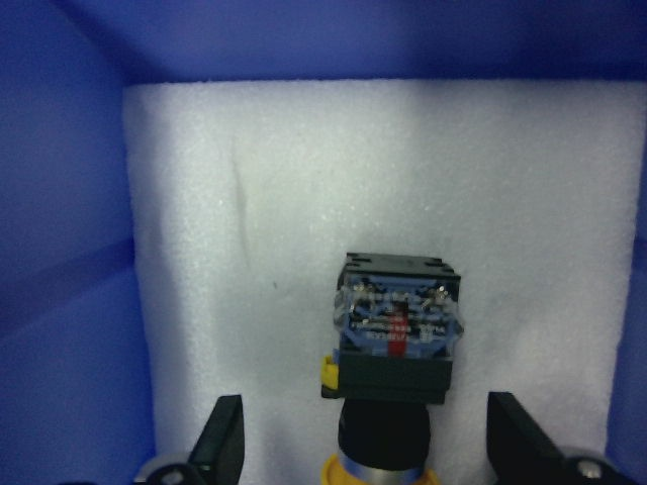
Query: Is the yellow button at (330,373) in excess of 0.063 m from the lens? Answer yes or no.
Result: yes
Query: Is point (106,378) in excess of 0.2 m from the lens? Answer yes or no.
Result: no
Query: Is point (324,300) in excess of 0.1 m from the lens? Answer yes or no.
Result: yes
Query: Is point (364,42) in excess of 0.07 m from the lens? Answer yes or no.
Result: yes
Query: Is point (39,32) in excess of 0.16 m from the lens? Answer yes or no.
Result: no
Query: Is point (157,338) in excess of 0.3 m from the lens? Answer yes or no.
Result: no
